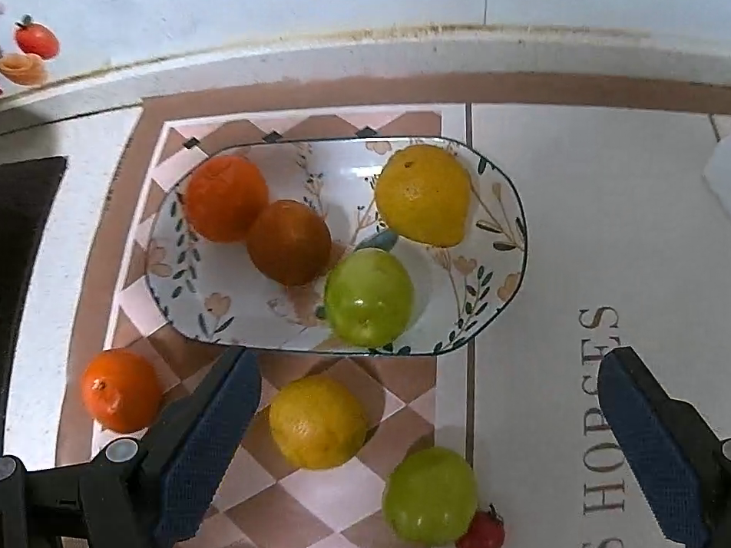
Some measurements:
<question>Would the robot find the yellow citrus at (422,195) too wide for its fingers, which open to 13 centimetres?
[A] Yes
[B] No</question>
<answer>B</answer>
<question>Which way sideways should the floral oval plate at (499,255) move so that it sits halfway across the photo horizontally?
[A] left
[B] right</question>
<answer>A</answer>
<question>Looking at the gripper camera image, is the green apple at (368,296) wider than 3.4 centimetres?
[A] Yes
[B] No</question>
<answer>A</answer>
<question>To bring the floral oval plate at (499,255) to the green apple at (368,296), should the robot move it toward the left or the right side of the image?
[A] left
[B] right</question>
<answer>A</answer>
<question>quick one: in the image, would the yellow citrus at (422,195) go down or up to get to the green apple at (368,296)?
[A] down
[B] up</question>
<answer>A</answer>
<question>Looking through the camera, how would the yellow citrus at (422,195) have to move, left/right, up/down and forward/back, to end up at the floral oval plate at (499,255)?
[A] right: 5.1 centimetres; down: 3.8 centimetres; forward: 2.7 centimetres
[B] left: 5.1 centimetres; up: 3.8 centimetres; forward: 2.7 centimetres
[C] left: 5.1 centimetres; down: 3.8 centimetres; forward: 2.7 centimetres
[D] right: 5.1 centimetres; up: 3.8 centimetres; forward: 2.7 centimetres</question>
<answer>A</answer>
